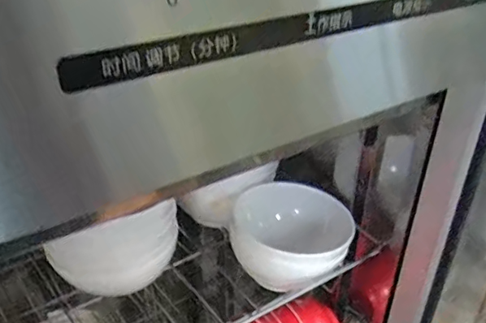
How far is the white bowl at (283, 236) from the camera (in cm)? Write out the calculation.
Edges: (228, 232), (355, 232)
Real size ≈ 13.0 cm
Size in the image = 355 - 228 = 127 px
Focal length ≈ 530 px
Depth = focal length · real size / size in the image = 530 · 13.0 / 127 = 54.3 cm
